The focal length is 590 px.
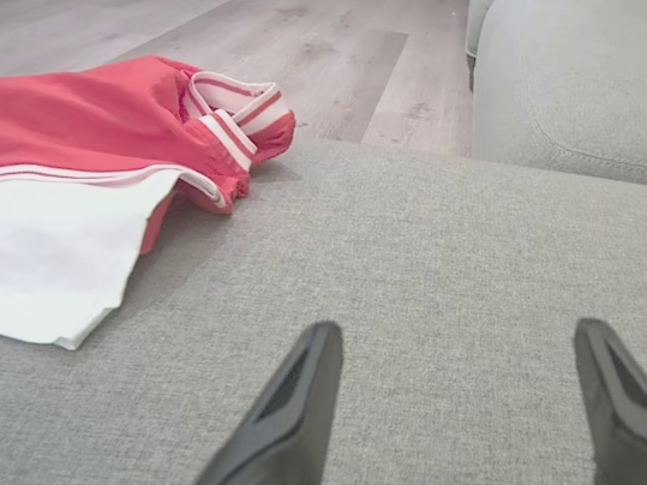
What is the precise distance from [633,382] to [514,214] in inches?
11.05

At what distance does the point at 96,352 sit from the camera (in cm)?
25.0

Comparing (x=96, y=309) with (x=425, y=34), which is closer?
(x=96, y=309)

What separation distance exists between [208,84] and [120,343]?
8.24 inches

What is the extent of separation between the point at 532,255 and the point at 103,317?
206 mm

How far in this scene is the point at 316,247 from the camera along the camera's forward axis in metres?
0.31

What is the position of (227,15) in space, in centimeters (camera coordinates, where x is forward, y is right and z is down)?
(234.4, -33.5, -83.3)

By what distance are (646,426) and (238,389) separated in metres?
0.18

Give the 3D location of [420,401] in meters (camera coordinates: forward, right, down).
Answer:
(0.220, 0.037, 0.061)

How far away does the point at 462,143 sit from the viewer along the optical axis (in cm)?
144.3

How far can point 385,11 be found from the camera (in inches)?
103.96

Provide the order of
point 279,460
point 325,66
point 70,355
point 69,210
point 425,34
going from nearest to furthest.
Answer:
point 279,460 → point 70,355 → point 69,210 → point 325,66 → point 425,34

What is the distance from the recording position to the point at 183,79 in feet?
1.29

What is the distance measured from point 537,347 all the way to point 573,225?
0.13 meters

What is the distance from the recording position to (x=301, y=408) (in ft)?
0.28

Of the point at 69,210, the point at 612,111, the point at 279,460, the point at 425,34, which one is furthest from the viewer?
the point at 425,34

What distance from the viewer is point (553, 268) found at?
0.966 feet

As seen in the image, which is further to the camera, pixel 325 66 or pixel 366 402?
pixel 325 66

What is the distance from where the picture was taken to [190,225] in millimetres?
329

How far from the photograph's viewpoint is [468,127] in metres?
1.54

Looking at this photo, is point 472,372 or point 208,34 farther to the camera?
point 208,34

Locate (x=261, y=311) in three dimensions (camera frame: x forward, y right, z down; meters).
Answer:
(0.266, -0.026, 0.030)

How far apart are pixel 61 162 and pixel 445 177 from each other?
0.22 m
